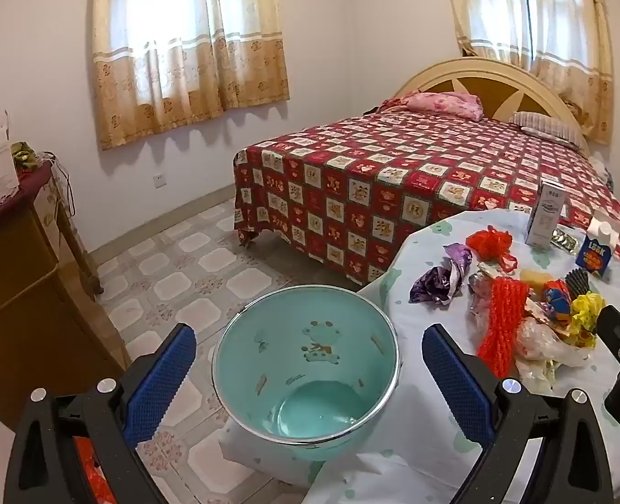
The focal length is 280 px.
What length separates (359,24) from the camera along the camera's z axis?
7.281 feet

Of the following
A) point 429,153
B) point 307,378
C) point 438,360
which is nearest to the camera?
point 438,360

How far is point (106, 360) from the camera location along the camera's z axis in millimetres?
660

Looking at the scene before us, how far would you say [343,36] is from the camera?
232.5 cm

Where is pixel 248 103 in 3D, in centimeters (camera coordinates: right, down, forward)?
(-47.0, -112.5, 191.2)

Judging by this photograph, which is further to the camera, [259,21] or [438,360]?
[259,21]

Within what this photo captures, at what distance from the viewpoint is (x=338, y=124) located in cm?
150.3

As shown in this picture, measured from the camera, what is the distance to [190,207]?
196.4 centimetres

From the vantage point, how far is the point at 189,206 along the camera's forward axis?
1954mm

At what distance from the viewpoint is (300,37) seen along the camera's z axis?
6.612 ft

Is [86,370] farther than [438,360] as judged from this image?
Yes

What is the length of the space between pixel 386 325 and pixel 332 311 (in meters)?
0.10

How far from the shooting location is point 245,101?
74.29 inches

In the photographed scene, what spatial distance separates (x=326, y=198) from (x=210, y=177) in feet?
4.49

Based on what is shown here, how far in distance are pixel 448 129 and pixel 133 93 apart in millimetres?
1893

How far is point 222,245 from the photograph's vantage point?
162.8 centimetres

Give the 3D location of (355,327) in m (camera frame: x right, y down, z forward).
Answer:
(0.065, 0.108, 0.393)

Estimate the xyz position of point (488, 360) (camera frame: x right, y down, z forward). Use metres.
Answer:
(0.180, 0.110, 0.230)

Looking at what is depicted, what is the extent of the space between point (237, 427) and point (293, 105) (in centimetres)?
249.3

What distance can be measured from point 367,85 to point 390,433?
3.08 meters

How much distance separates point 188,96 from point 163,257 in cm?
106.3

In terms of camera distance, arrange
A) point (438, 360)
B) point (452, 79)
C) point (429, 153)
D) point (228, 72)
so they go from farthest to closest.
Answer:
point (452, 79)
point (228, 72)
point (429, 153)
point (438, 360)

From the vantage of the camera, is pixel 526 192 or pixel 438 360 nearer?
pixel 438 360
